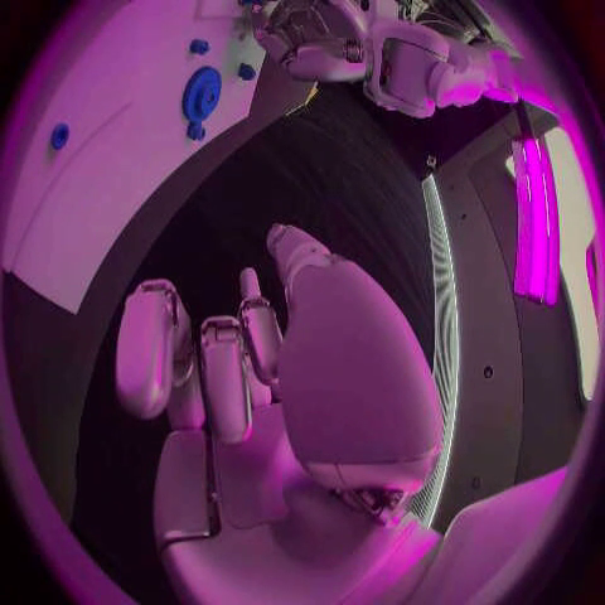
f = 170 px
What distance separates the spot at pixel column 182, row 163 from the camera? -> 18.7 centimetres.
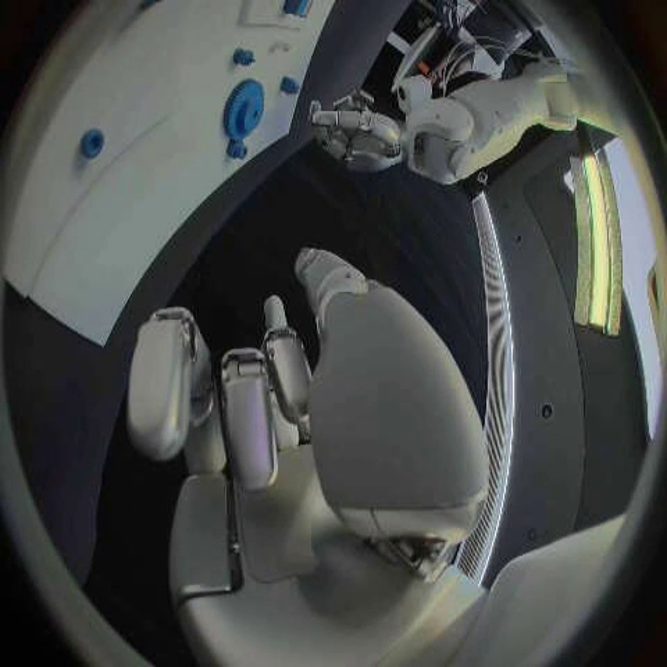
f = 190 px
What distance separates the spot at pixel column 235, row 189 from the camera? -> 25.8 centimetres.
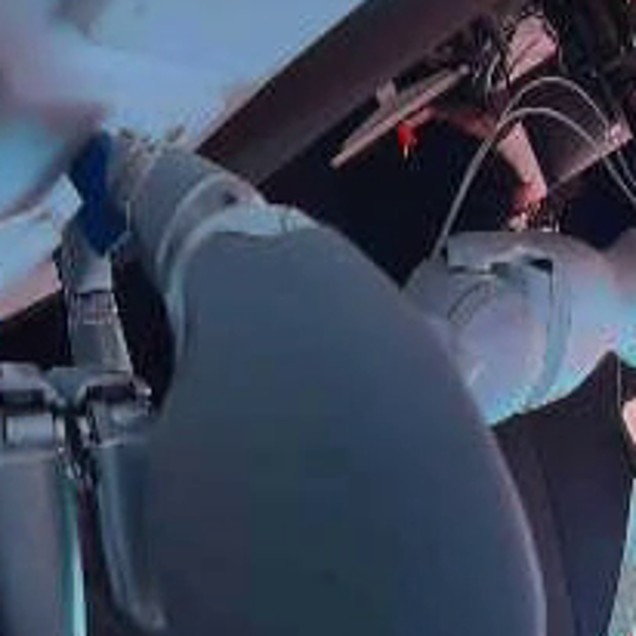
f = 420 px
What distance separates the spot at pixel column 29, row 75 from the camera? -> 7.3 centimetres.
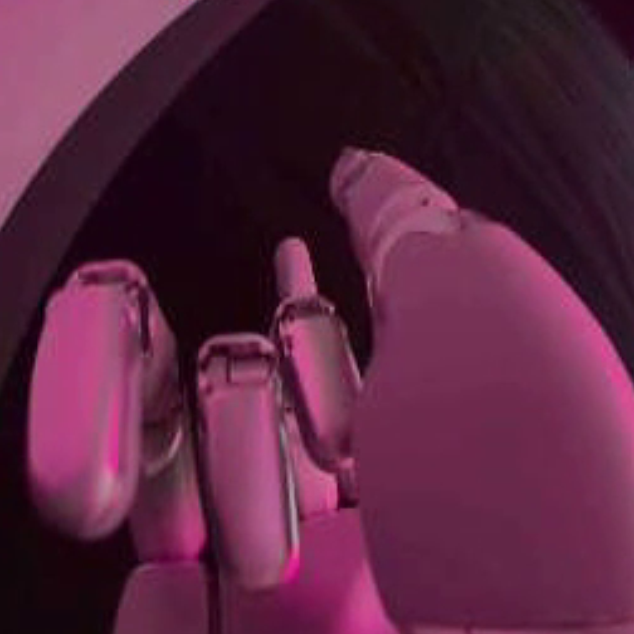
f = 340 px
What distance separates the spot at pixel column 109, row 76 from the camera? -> 20.1 centimetres.
